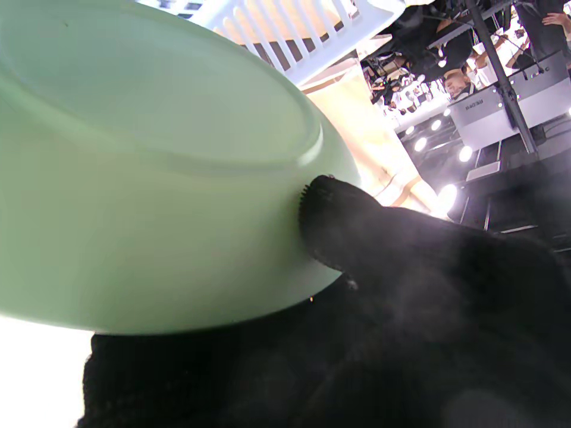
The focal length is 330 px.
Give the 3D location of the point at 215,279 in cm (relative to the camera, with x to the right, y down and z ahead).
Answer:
(-1.9, 1.8, 8.9)

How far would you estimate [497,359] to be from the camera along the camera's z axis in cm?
5.2

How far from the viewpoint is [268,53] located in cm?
38.8

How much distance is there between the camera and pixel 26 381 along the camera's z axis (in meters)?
0.40

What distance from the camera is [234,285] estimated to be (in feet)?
0.30

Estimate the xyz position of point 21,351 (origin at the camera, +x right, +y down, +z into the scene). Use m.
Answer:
(-0.328, 0.171, 0.405)

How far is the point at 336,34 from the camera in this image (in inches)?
13.30

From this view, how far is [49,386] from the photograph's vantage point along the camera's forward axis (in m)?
0.41

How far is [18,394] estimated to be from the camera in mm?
392

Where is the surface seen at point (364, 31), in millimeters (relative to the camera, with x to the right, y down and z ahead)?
(79, -182, 320)

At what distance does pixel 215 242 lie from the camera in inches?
3.67

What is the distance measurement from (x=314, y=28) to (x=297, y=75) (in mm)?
52

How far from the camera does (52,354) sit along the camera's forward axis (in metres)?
0.42

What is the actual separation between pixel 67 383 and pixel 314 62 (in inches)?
19.86
